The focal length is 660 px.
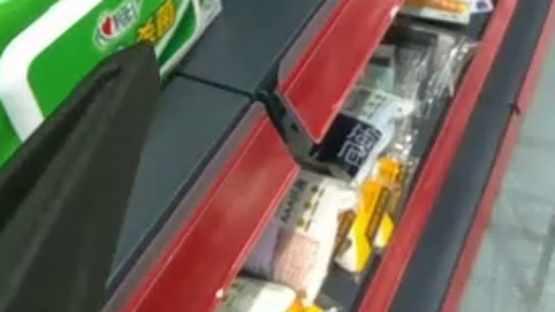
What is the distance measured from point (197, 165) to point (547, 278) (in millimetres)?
1120

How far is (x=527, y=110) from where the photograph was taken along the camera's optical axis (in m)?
1.50

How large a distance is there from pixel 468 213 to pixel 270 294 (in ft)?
2.05

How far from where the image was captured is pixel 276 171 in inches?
13.04

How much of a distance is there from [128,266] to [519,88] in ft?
4.10

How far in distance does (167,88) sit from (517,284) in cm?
107.8

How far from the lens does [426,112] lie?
864 mm

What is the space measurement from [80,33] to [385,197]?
0.51 m

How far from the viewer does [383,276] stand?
2.415ft

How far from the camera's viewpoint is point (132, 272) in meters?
0.28

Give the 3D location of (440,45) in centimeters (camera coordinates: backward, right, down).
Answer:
(-91.6, 22.9, -15.3)

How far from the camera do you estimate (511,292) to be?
4.071 ft

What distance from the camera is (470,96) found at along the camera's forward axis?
0.91 meters

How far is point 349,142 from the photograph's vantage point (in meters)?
0.72

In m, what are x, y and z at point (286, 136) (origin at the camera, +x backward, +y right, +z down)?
(-0.339, 0.005, -0.009)

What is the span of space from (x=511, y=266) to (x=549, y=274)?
7.4cm

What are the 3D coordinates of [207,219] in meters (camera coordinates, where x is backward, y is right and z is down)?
(-0.301, -0.029, 0.027)

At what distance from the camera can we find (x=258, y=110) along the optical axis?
1.058 ft
